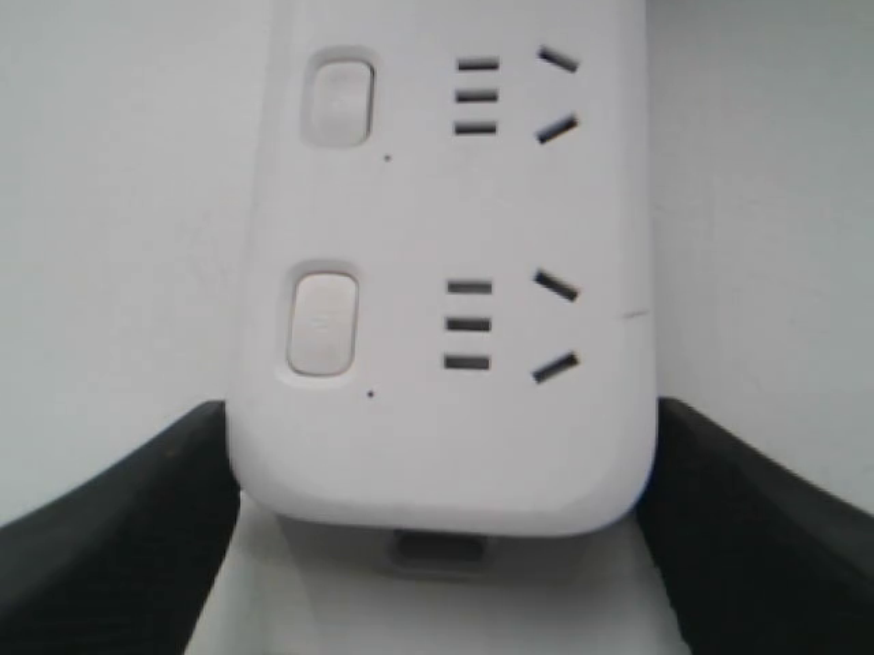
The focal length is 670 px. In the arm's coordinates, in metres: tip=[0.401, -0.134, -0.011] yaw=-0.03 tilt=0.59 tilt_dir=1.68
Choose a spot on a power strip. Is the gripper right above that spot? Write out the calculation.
Power strip: pixel (444, 371)
Where the gripper would land: (443, 476)
Offset right in the image ≈ 0.001 m
Offset up in the image ≈ 0.016 m
Image right, in the arm's axes = (cos(yaw), sin(yaw)) = (cos(-0.03), sin(-0.03)) = (1.000, -0.030)
Image up, in the arm's axes = (-sin(yaw), cos(yaw)) = (0.030, 1.000)
Move = offset right · image right + offset up · image up = 0.001 · (1.000, -0.030) + 0.016 · (0.030, 1.000) = (0.001, 0.016) m
New position = tip + move = (0.401, -0.134) + (0.001, 0.016) = (0.402, -0.118) m
Length of the move = √(0.001² + 0.016²) = 0.016 m
Lined up (within 0.02 m)? 0.016 < 0.02, so yes
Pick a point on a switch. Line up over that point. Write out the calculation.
Switch: pixel (325, 299)
Where the gripper would land: (443, 476)
Offset right in the image ≈ -0.019 m
Offset up in the image ≈ 0.028 m
Image right, in the arm's axes = (cos(yaw), sin(yaw)) = (cos(-0.03), sin(-0.03)) = (1.000, -0.030)
Image up, in the arm's axes = (-sin(yaw), cos(yaw)) = (0.030, 1.000)
Move = offset right · image right + offset up · image up = -0.019 · (1.000, -0.030) + 0.028 · (0.030, 1.000) = (-0.018, 0.029) m
New position = tip + move = (0.401, -0.134) + (-0.018, 0.029) = (0.383, -0.105) m
Length of the move = √((-0.018)² + 0.029²) = 0.034 m
Lined up before the move (within 0.02 m)? 0.034 ≥ 0.02, so no
